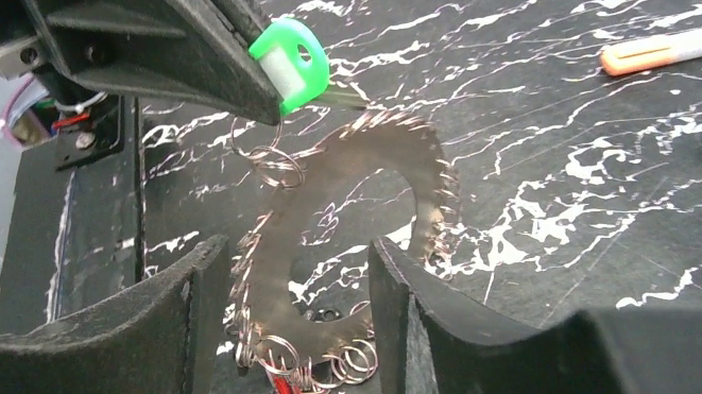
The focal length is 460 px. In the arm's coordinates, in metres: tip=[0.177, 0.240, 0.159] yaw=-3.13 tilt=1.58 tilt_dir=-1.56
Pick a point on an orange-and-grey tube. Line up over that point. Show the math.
Orange-and-grey tube: at (653, 52)
Going straight down, the gripper lands at: (365, 386)
Gap right in the picture ≈ 0.238 m
Gap up in the picture ≈ 0.214 m
Picture right, in the arm's axes = (cos(yaw), sin(yaw)) = (cos(-3.13), sin(-3.13)) = (-1.000, -0.012)
Picture up, in the arm's axes = (-sin(yaw), cos(yaw)) = (0.012, -1.000)
Move = gap right * picture right + gap up * picture up = 0.238 * (-1.000, -0.012) + 0.214 * (0.012, -1.000) = (-0.235, -0.217) m
New position = tip + move = (0.177, 0.240) + (-0.235, -0.217) = (-0.058, 0.023) m
Distance to move = sqrt((-0.235)^2 + (-0.217)^2) = 0.320 m
Lined up before the move (within 0.02 m)? 0.320 >= 0.02, so no
